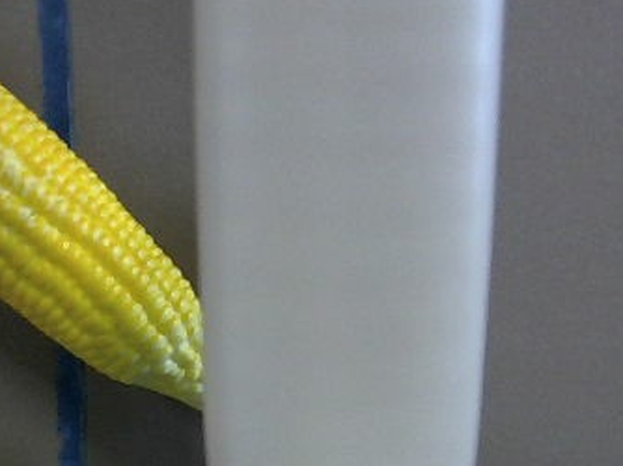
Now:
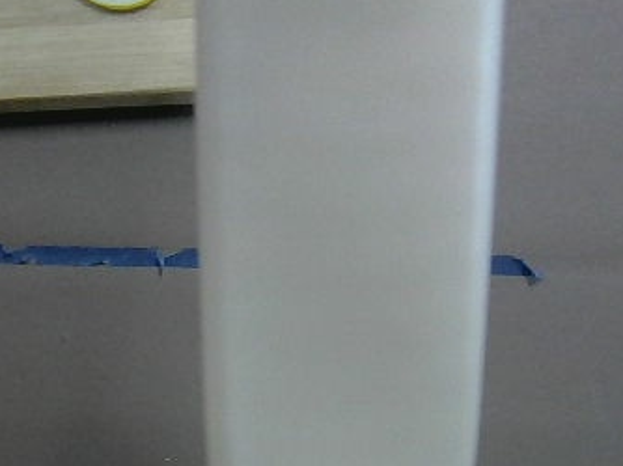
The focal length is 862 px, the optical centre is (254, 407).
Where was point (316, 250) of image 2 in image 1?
moved
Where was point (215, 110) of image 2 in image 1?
moved
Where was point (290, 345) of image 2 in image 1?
moved
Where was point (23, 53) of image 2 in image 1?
out of view
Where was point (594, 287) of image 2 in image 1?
out of view
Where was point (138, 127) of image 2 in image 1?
out of view
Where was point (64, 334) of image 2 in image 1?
out of view
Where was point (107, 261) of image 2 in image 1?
out of view
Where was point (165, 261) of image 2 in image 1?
out of view
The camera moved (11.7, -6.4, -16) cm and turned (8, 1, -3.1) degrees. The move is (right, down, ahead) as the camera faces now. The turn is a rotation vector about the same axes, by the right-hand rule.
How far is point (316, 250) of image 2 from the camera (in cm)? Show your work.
Same point in image 1: it moved, so can't triangulate
Depth ≈ 10.5 cm
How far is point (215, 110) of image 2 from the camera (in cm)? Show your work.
Same point in image 1: it moved, so can't triangulate
Depth ≈ 10.4 cm
